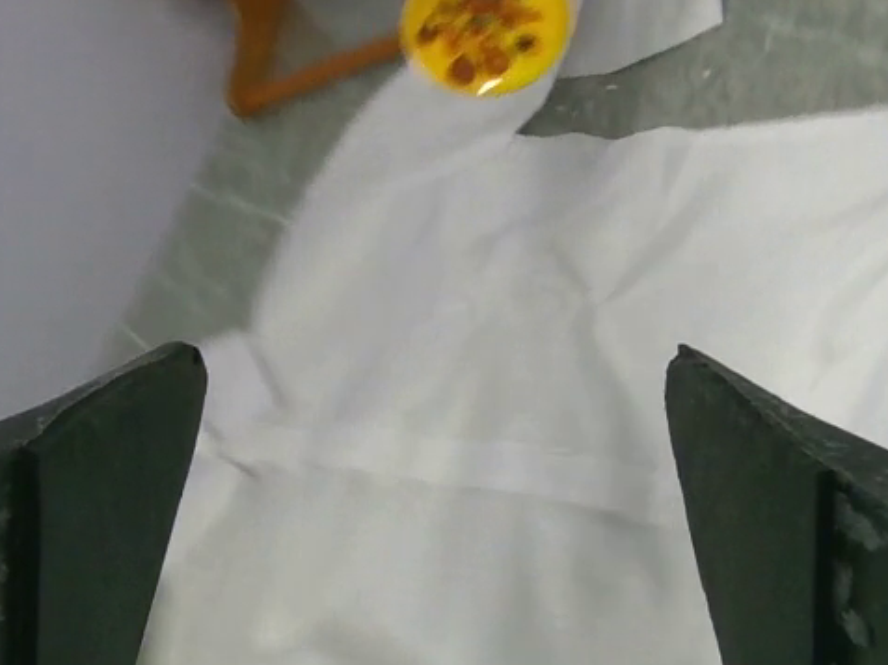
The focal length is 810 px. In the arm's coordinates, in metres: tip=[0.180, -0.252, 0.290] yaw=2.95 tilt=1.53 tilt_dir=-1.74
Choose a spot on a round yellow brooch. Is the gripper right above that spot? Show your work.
Round yellow brooch: pixel (486, 23)
Going straight down, the gripper lands at: (755, 639)
Gap right in the picture ≈ 0.009 m (measured parallel to the ground, though from here the point appears left of the landing spot)
Gap up in the picture ≈ 0.099 m
Picture right, in the arm's axes = (cos(yaw), sin(yaw)) = (cos(2.95), sin(2.95)) = (-0.982, 0.190)
Picture up, in the arm's axes = (-sin(yaw), cos(yaw)) = (-0.190, -0.982)
Move = gap right × picture right + gap up × picture up = 0.009 × (-0.982, 0.190) + 0.099 × (-0.190, -0.982) = (-0.028, -0.096) m
New position = tip + move = (0.180, -0.252) + (-0.028, -0.096) = (0.152, -0.348) m
Length of the move = √((-0.028)² + (-0.096)²) = 0.100 m
Lined up (within 0.02 m)? 0.100 ≥ 0.02, so no
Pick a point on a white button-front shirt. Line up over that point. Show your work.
White button-front shirt: pixel (868, 282)
Going straight down, the gripper lands at: (755, 639)
Gap right in the picture ≈ 0.086 m
Gap up in the picture ≈ 0.150 m
Picture right, in the arm's axes = (cos(yaw), sin(yaw)) = (cos(2.95), sin(2.95)) = (-0.982, 0.190)
Picture up, in the arm's axes = (-sin(yaw), cos(yaw)) = (-0.190, -0.982)
Move = gap right × picture right + gap up × picture up = 0.086 × (-0.982, 0.190) + 0.150 × (-0.190, -0.982) = (-0.113, -0.131) m
New position = tip + move = (0.180, -0.252) + (-0.113, -0.131) = (0.067, -0.383) m
Length of the move = √((-0.113)² + (-0.131)²) = 0.173 m
Lined up to begin with (within 0.02 m)? 0.173 ≥ 0.02, so no
